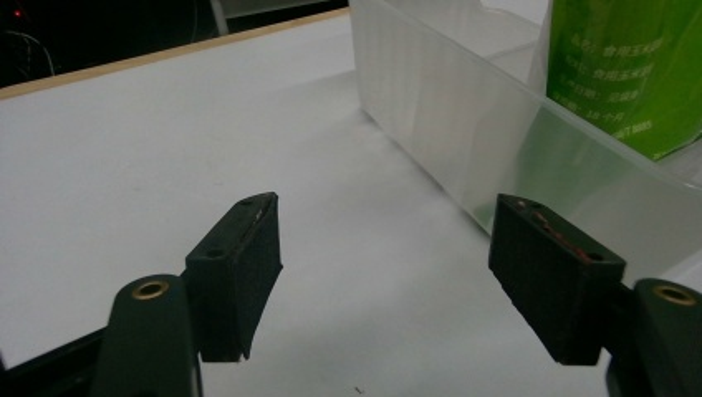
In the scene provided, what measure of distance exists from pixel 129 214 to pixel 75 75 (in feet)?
0.734

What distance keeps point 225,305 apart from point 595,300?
72 millimetres

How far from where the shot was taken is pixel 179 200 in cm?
23.1

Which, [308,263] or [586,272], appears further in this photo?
[308,263]

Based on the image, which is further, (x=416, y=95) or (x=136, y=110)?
(x=136, y=110)

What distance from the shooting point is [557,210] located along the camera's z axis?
0.478 feet

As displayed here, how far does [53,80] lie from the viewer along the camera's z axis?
344 millimetres

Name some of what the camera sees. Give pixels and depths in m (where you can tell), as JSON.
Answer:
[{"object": "packet", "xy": [629, 68]}, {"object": "container wall", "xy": [431, 100], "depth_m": 0.195}]

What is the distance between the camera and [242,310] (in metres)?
0.074

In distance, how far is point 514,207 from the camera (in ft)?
0.303

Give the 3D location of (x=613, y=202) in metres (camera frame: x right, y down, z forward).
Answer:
(0.090, 0.001, 0.123)

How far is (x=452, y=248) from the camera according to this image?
0.200 metres

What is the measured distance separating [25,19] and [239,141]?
1666 mm

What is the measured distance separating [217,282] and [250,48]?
35.8 cm

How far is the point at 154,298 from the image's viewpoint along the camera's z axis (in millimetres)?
65

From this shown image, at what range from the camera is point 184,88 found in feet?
1.064

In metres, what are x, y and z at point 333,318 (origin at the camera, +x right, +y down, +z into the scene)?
(-0.009, 0.058, 0.174)

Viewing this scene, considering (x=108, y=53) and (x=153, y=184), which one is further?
(x=108, y=53)
